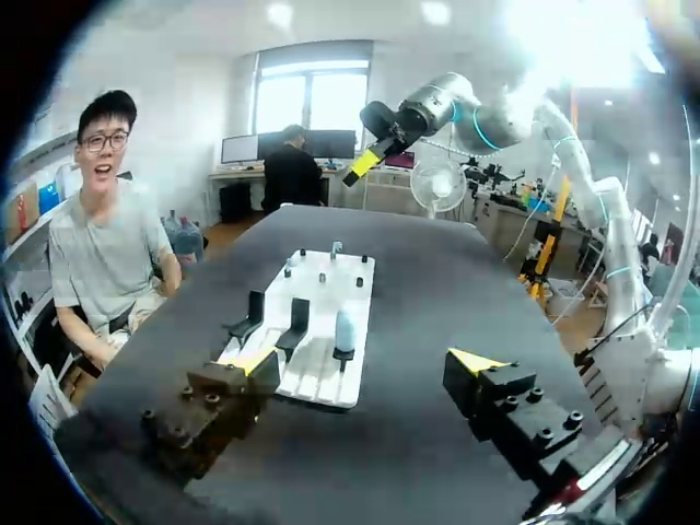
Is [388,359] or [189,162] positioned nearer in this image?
[388,359]

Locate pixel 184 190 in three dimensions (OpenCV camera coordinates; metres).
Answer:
(-1.957, -0.854, 1.907)

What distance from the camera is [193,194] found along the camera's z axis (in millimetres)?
2055

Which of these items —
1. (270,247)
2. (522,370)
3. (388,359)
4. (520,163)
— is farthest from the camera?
(520,163)

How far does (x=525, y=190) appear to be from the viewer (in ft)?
4.52

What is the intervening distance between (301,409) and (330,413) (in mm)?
28

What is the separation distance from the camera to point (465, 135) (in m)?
0.38

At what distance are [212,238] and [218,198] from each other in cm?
66.5

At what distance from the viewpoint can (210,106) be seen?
6.061 feet

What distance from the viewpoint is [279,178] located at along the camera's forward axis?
159.2 cm

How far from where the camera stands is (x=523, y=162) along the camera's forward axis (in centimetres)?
209.8

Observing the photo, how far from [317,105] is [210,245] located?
6.854 feet

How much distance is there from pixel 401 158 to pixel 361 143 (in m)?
0.54

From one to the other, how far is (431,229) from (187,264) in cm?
192.7

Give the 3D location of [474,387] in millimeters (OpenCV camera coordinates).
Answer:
(48, 51, 79)

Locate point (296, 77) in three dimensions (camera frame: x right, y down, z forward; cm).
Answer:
(-81.1, -244.8, 212.2)

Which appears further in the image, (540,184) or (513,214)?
(540,184)

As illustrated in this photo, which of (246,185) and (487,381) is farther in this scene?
(246,185)

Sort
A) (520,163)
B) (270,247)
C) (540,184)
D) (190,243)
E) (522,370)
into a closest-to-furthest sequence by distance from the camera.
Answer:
(522,370)
(270,247)
(190,243)
(540,184)
(520,163)

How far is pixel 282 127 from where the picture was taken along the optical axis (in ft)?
8.11

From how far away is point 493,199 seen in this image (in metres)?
1.47

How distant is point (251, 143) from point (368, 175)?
4.880 feet

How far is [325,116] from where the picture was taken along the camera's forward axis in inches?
94.19
